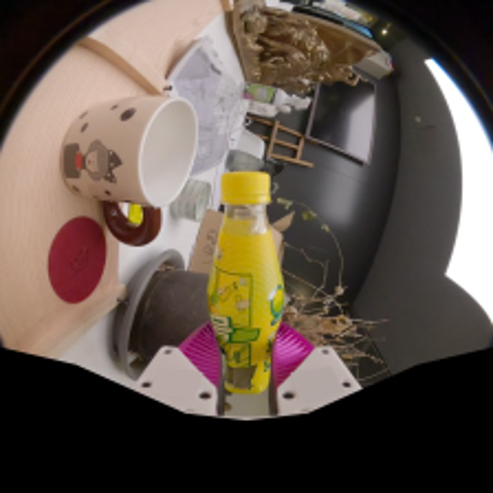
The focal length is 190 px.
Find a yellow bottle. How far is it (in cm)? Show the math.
Pixel: (245, 289)
Opposite edges: (210, 282), (282, 282)
Size in pixels = 282 - 210 = 72 px
True size: about 4.3 cm
Distance = focal length * true size / size in pixels = 190 * 4.3 / 72 = 11.3 cm
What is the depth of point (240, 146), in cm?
145.9
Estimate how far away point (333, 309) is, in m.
2.53
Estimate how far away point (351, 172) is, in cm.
208.6
